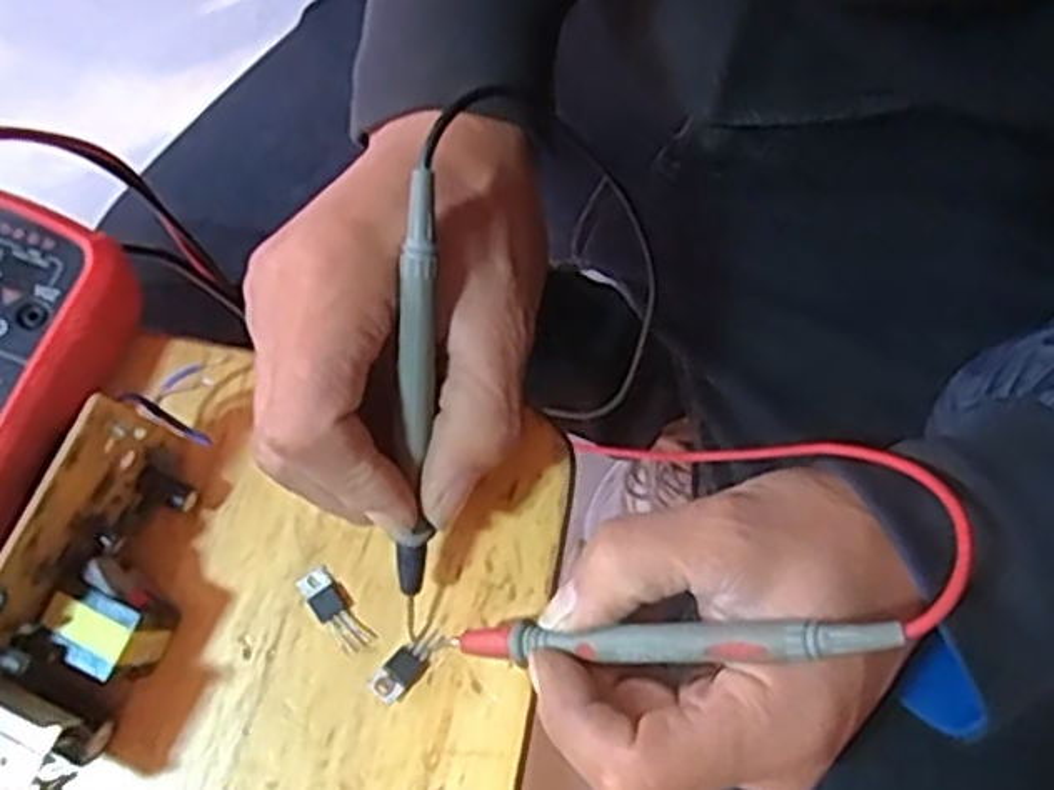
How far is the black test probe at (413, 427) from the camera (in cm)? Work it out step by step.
Edge pixels: (419, 165), (413, 639)
True span ≈ 13.6 cm
Span in the image = √((419 − 413)² + (639 − 165)²) = 474 px
Focal length ≈ 1040 px
Distance from the camera = focal length × true span / span in the image = 1040 × 13.6 / 474 = 29.8 cm
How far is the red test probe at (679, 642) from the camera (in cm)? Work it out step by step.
Edge pixels: (451, 642), (907, 642)
True span ≈ 12.7 cm
Span in the image = 907 − 451 = 456 px
Distance from the camera = focal length × true span / span in the image = 1040 × 12.7 / 456 = 29.0 cm
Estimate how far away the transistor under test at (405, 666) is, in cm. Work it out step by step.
Edge pixels: (438, 630), (378, 698)
True span ≈ 2.9 cm
Span in the image = √((438 − 378)² + (698 − 630)²) = 91 px
Distance from the camera = focal length × true span / span in the image = 1040 × 2.9 / 91 = 33.1 cm
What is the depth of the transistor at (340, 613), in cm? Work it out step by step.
Edge pixels: (308, 572), (360, 649)
True span ≈ 3.0 cm
Span in the image = √((360 − 308)² + (649 − 572)²) = 93 px
Distance from the camera = focal length × true span / span in the image = 1040 × 3.0 / 93 = 33.5 cm
